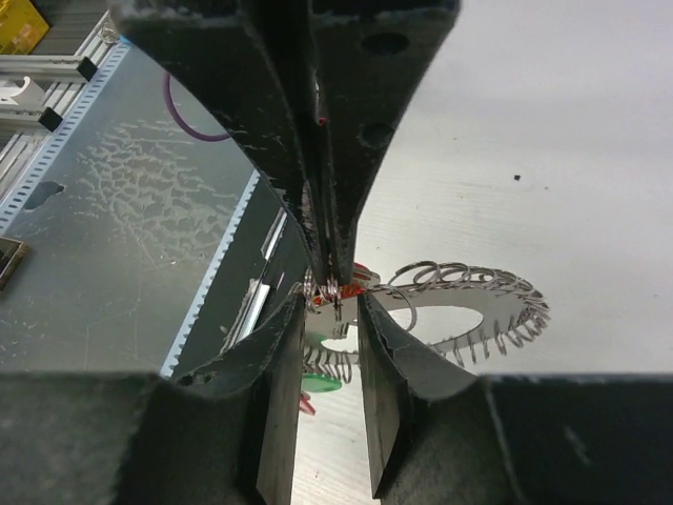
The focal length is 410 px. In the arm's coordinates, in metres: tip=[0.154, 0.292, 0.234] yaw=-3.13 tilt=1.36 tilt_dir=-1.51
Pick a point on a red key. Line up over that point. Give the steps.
Red key: pixel (319, 299)
Where the gripper would land: (331, 300)
Offset right in the image ≈ -0.007 m
Offset up in the image ≈ 0.003 m
Image right, in the arm's axes = (cos(yaw), sin(yaw)) = (cos(-3.13), sin(-3.13)) = (-1.000, -0.012)
Image up, in the arm's axes = (-sin(yaw), cos(yaw)) = (0.012, -1.000)
Move = offset right · image right + offset up · image up = -0.007 · (-1.000, -0.012) + 0.003 · (0.012, -1.000) = (0.007, -0.003) m
Target = tip + move = (0.154, 0.292) + (0.007, -0.003) = (0.161, 0.289) m
Distance to move = √(0.007² + (-0.003)²) = 0.008 m
Lined up already (within 0.02 m)? 0.008 < 0.02, so yes
